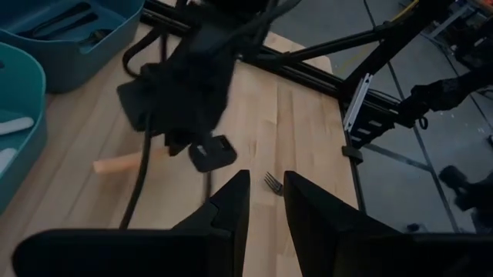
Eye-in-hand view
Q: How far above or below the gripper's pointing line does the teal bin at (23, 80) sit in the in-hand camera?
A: Measured in the wrist cam image, the teal bin at (23, 80)'s vertical distance from the end effector's aim line is 2.2 centimetres up.
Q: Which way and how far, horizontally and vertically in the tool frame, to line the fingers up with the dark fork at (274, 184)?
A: To center the dark fork at (274, 184) on the tool axis, the gripper moves 3.9 centimetres right and 18.2 centimetres down.
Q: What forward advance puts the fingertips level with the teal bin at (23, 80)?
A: The teal bin at (23, 80) lies ahead of the gripper tips, along the gripper axis, by 21.3 centimetres.
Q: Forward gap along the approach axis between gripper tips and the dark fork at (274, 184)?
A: The approach-axis offset between the TCP and the dark fork at (274, 184) is 31.9 centimetres.
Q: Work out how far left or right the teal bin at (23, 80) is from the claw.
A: I need to move sideways to line up with the teal bin at (23, 80), and the move is 28.7 centimetres left.
